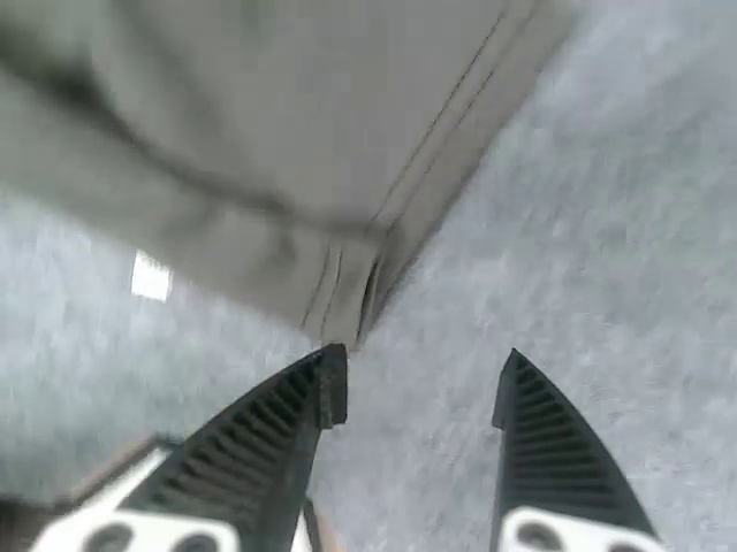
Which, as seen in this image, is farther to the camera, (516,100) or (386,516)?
(386,516)

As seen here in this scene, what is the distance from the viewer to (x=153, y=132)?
177 mm

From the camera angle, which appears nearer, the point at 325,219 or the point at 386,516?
the point at 325,219

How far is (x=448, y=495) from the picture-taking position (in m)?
0.235

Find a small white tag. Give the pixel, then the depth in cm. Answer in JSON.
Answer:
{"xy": [151, 277], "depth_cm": 19.6}

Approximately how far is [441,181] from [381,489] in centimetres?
13.9

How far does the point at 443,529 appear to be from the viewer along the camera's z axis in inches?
9.52

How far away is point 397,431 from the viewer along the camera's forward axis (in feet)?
0.727

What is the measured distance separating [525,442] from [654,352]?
14.5cm

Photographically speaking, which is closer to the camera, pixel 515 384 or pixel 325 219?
pixel 515 384

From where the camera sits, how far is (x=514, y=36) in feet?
0.552

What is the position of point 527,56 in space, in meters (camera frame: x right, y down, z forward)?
(0.048, -0.072, 0.171)

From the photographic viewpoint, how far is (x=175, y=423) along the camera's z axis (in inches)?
8.64

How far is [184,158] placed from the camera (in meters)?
0.180

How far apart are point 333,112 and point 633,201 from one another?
0.113 m

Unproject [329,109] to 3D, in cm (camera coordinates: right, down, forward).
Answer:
(-1.7, -5.6, 17.5)

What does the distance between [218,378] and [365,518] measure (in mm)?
94

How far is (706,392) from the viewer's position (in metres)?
0.221
